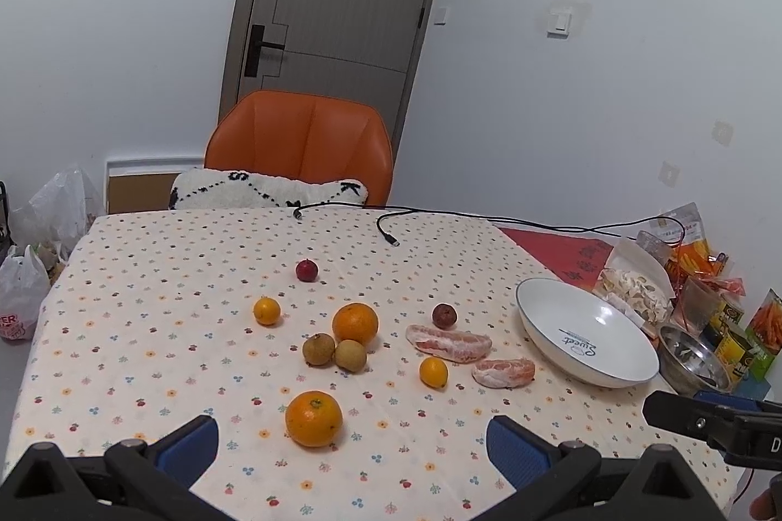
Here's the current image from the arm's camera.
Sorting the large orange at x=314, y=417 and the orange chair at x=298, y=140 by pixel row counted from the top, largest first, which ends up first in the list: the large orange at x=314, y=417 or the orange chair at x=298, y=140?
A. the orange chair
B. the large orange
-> B
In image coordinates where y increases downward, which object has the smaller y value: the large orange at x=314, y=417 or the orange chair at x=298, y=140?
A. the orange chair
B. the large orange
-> A
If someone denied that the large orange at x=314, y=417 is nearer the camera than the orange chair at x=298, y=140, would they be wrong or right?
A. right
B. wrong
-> B
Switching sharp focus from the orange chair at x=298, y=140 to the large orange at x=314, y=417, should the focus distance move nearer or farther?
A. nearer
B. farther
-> A
